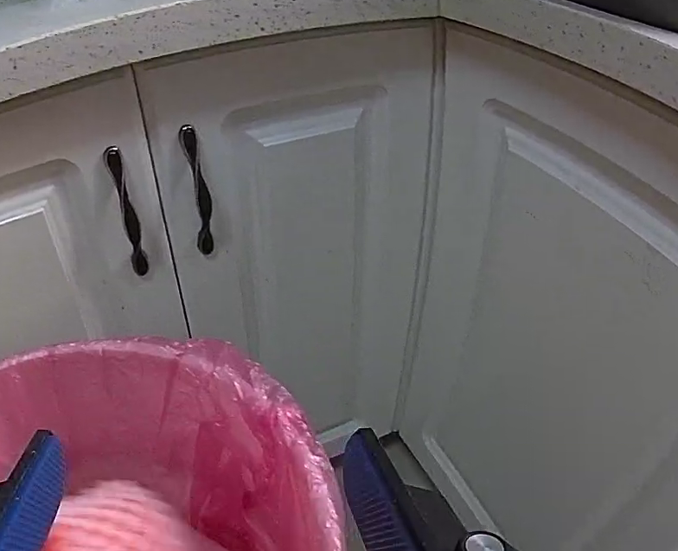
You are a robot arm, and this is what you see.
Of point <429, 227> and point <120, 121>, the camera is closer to point <120, 121>.
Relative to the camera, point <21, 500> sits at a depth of 7.8 cm.
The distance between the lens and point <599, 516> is 46.7 cm.
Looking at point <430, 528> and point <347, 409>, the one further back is point <347, 409>.
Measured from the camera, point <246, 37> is 37.3 cm away.
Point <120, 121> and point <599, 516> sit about 58.5 cm from each other.
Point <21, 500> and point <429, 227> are 57.9 cm apart.
